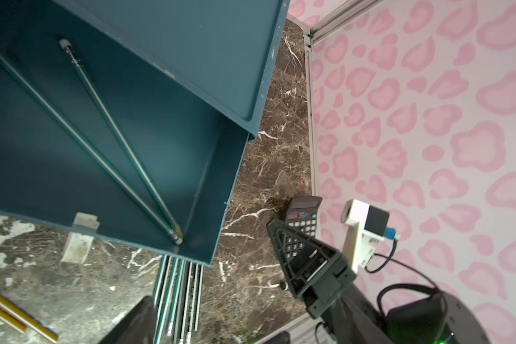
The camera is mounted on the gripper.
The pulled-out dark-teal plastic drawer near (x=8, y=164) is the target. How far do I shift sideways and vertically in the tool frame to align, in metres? To center the pulled-out dark-teal plastic drawer near (x=8, y=164) on the tool axis, the gripper moves 0.167 m left and 0.025 m up.
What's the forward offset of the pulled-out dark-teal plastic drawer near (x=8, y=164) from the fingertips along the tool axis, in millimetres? Projected onto the approach axis, the distance from the fingertips to the pulled-out dark-teal plastic drawer near (x=8, y=164) comes to 86 mm.
